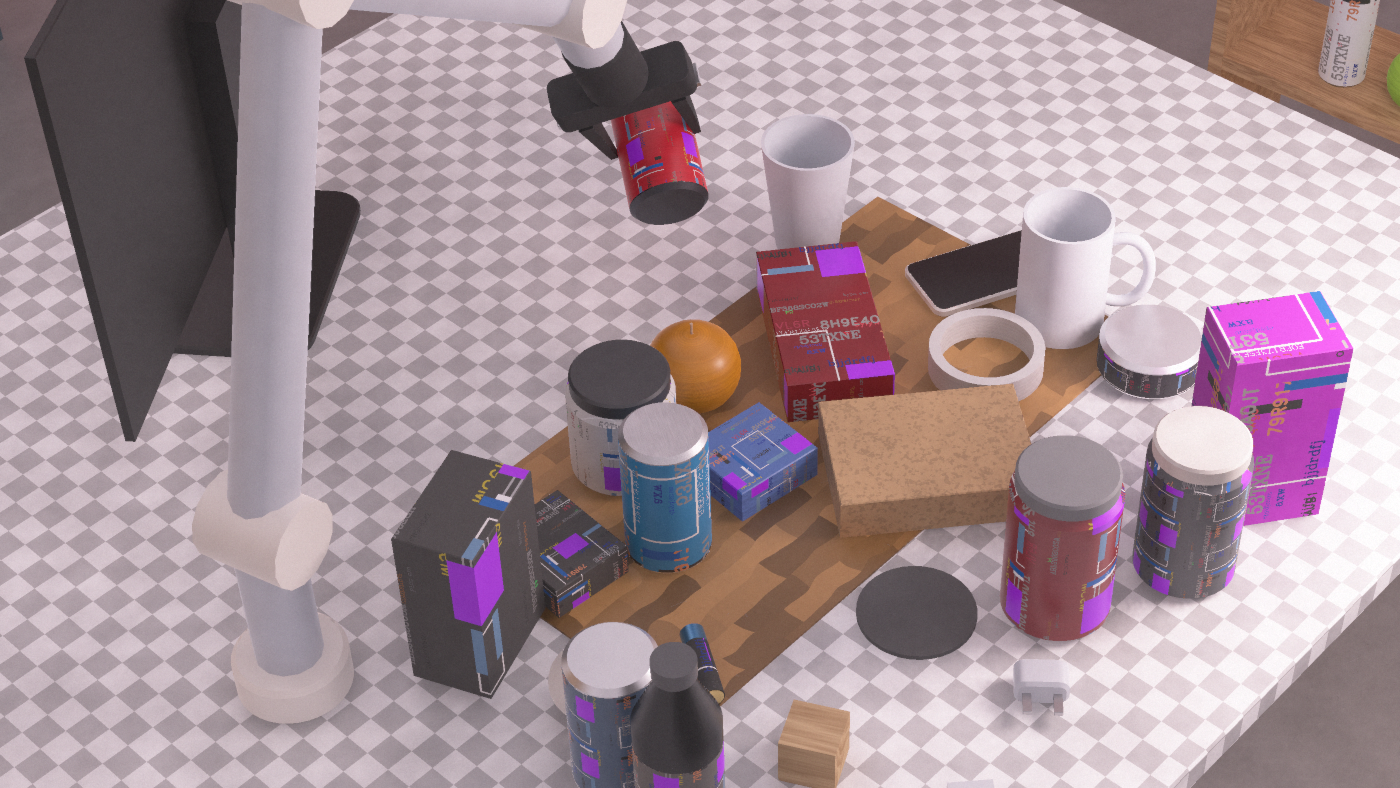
1. For this image, determine the depth of the spot at (496, 189). Report lengths in meters.
About 2.16 metres
2. For this image, determine the depth of the box at pixel (921, 458). Report lengths in meters.
About 1.84 metres
3. For this image, determine the depth of the jar at pixel (1062, 538). Report lengths in meters.
About 1.67 metres
